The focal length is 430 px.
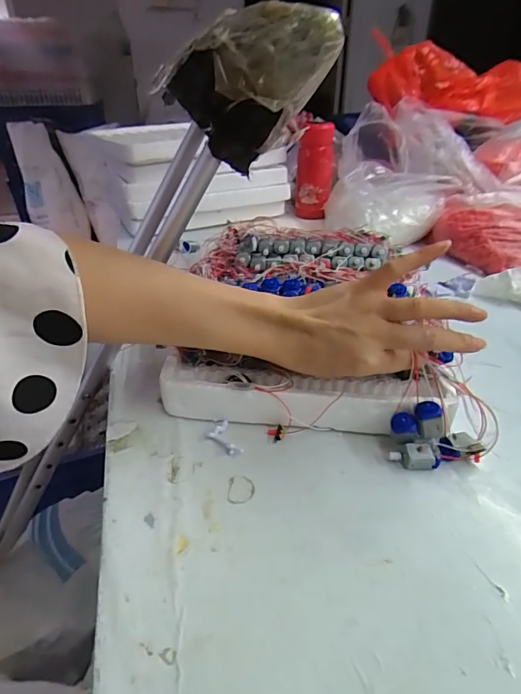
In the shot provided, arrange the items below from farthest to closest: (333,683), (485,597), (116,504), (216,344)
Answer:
(216,344) → (116,504) → (485,597) → (333,683)

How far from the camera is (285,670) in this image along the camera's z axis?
8.69 inches

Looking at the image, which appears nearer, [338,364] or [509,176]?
[338,364]

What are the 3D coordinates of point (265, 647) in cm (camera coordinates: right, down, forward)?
(0.2, 16.2, 22.9)

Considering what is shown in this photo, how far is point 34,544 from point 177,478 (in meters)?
0.479

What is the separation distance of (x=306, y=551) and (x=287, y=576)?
0.069 ft

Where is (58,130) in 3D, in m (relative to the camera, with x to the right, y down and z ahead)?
(-1.143, -1.227, 2.414)

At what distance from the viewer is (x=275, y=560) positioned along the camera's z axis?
269 millimetres

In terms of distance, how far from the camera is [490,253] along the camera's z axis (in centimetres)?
64.6

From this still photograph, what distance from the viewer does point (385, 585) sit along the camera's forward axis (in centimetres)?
25.7

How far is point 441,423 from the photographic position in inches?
12.64

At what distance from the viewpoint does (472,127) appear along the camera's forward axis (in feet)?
2.837

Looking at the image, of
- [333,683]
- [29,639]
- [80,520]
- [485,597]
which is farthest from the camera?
[80,520]

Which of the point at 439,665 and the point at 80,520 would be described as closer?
the point at 439,665

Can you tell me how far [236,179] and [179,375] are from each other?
21.11 inches

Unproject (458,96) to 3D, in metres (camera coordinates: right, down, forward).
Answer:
(0.412, -0.519, 0.886)

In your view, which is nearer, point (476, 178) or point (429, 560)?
point (429, 560)

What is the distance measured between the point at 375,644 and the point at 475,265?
23.18 inches

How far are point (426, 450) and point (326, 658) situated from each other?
6.33 inches

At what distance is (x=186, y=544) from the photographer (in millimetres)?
279

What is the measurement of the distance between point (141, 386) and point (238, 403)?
0.116 metres

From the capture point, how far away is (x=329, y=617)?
24.2 cm

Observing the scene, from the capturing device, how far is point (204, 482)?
0.321 meters
